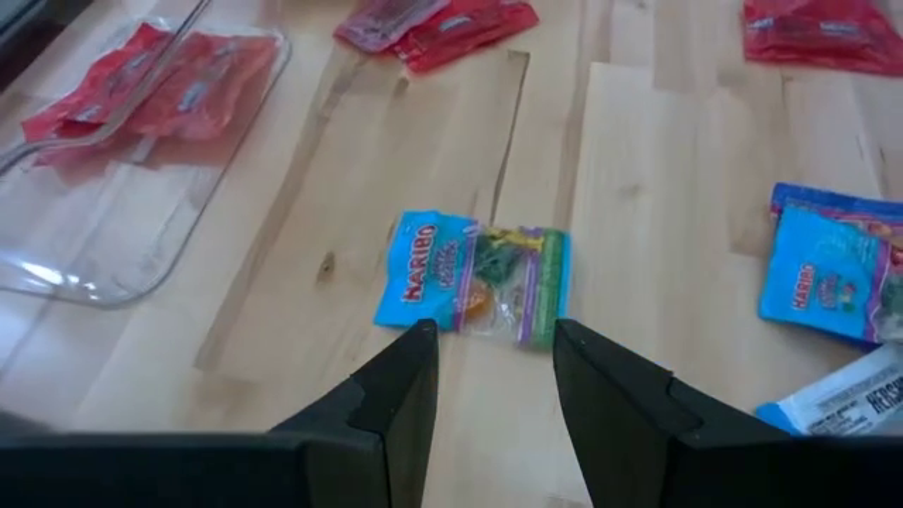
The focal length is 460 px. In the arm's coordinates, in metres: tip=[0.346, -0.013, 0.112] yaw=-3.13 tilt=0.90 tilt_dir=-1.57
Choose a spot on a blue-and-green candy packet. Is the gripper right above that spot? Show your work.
Blue-and-green candy packet: at (473, 277)
Spot straight below the gripper: (477, 432)
Error right in the picture ≈ 0.000 m
Error up in the picture ≈ 0.075 m
Picture right, in the arm's axes = (cos(yaw), sin(yaw)) = (cos(-3.13), sin(-3.13)) = (-1.000, -0.012)
Picture up, in the arm's axes = (-sin(yaw), cos(yaw)) = (0.012, -1.000)
Move = error right · picture right + error up · picture up = 0.000 · (-1.000, -0.012) + 0.075 · (0.012, -1.000) = (0.001, -0.075) m
New position = tip + move = (0.346, -0.013) + (0.001, -0.075) = (0.347, -0.088) m
Distance to move = √(0.001² + (-0.075)²) = 0.075 m
Lined up (within 0.02 m)? 0.075 ≥ 0.02, so no
